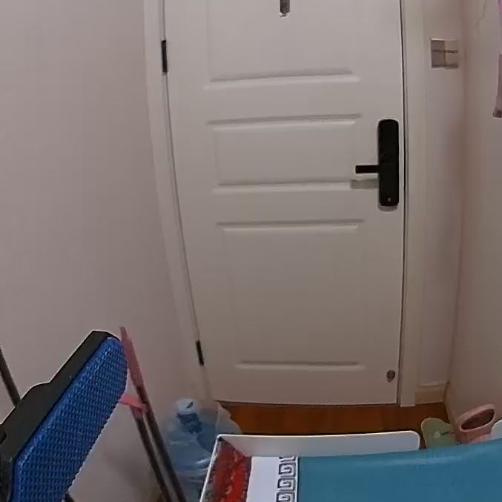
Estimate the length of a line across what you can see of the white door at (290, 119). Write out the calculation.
Physical span ≈ 70.9 cm
Edge pixels: (169, 122), (404, 117)
Span in the image = √((404 - 169)² + (122 - 117)²) = 235 px
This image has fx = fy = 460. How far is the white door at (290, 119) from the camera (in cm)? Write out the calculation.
Depth = focal length × physical span / span in the image = 460 × 70.9 / 235 = 138.8 cm
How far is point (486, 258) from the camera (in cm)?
116.2
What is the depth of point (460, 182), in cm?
136.0
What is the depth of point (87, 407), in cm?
8.7
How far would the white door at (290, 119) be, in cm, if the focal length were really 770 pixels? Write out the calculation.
Depth = focal length × physical span / span in the image = 770 × 70.9 / 235 = 232.3 cm
